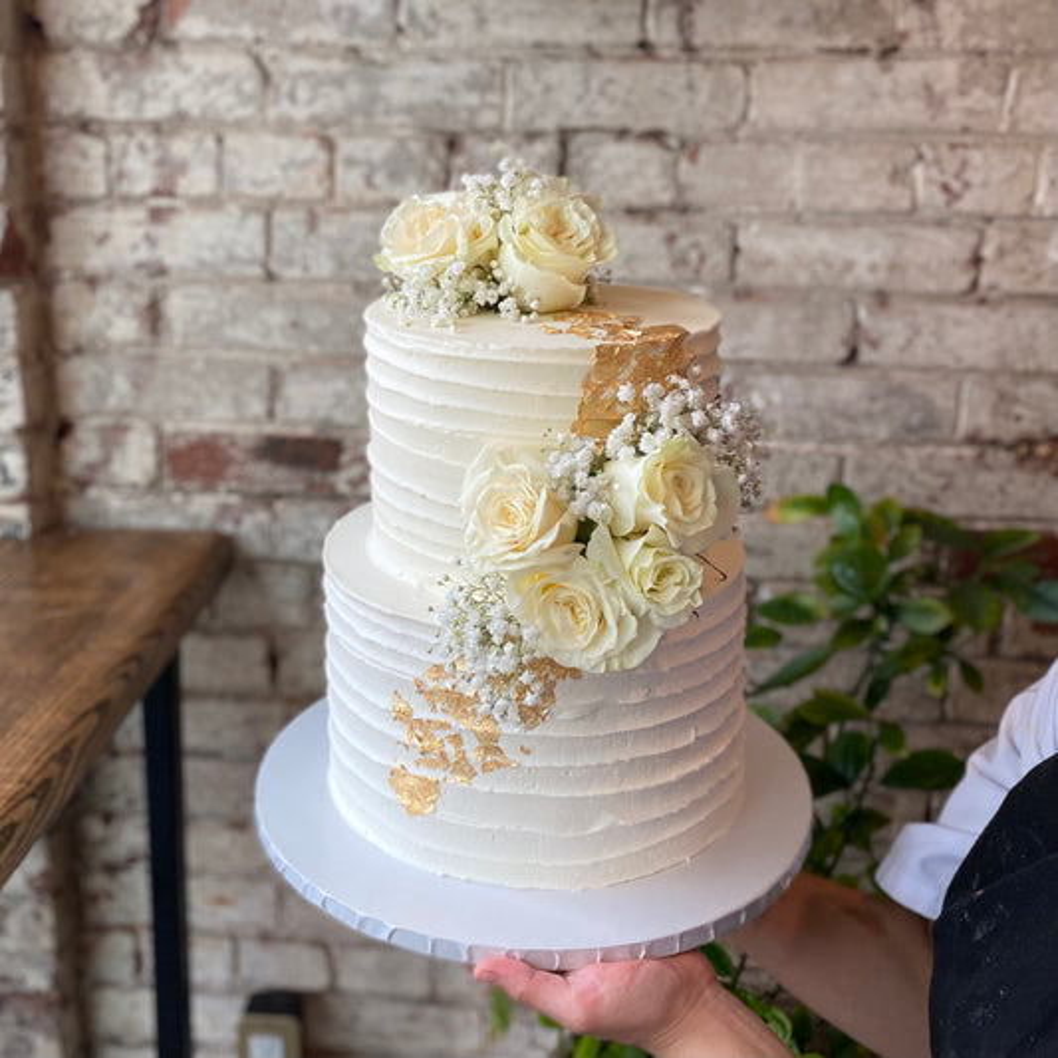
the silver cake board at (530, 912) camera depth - 89 centimetres
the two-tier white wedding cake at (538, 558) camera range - 83 centimetres
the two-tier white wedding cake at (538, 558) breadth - 20 centimetres
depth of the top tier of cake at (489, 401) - 87 centimetres
